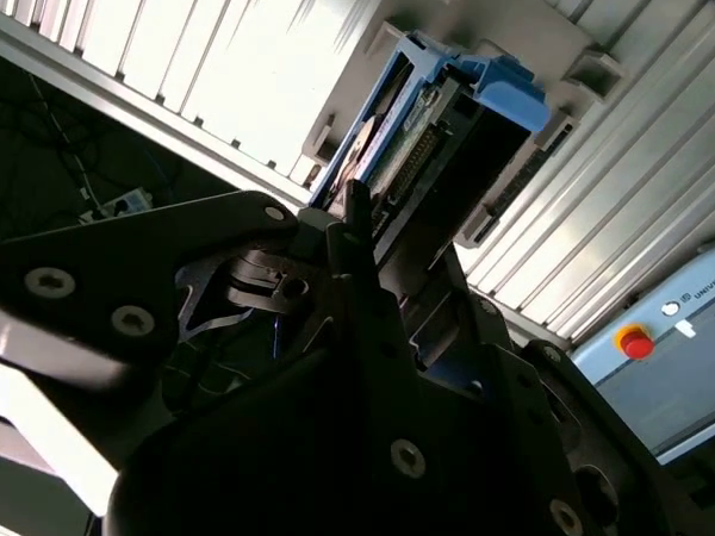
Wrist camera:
The distance from the disk near (418, 153) to the spot at pixel (13, 247) is 9.5 centimetres.
Comparing the spot at pixel (37, 225) with the disk near (418, 153), the nearer to the camera is the disk near (418, 153).
In this photo, of the spot at pixel (16, 321) and the spot at pixel (548, 203), the more distant one is the spot at pixel (548, 203).
The camera sees the spot at pixel (629, 14) at a depth of 39.5 centimetres.
The distance between the lens and the spot at pixel (471, 2) is 38.8 centimetres.
